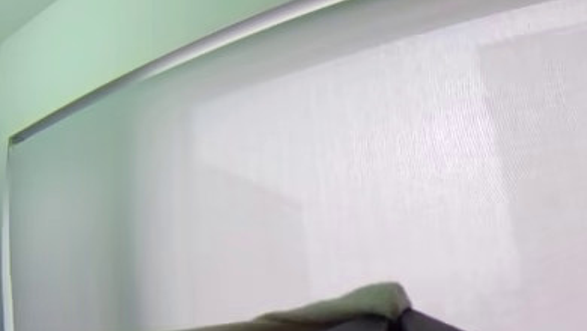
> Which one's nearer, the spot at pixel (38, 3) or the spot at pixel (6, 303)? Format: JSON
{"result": "spot at pixel (6, 303)"}
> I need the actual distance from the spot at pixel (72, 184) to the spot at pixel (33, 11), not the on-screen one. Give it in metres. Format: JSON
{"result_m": 0.68}
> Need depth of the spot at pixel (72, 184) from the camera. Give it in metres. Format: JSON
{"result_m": 1.16}
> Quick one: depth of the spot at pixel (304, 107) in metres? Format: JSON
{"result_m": 0.88}
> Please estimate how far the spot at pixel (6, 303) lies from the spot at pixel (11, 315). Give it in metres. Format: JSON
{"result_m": 0.04}
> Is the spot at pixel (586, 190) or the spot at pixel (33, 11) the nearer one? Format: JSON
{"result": "spot at pixel (586, 190)"}
